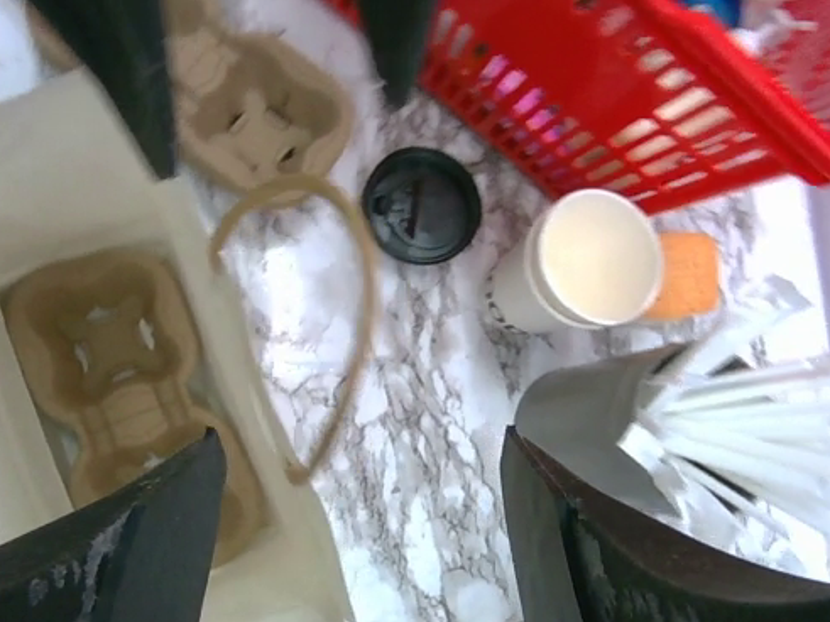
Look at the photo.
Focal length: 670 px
### What forward advance puts the fingertips level with the black lid near (420, 196)?
35.2cm

### Left of the end effector or right of it, where's the black lid near (420, 196)?
right

### Measure the sideways offset of the brown cup carrier near (261, 117) from the jaws.
8.4cm to the left

### From the camera, how far is the brown cup carrier near (261, 117)?
48.4cm

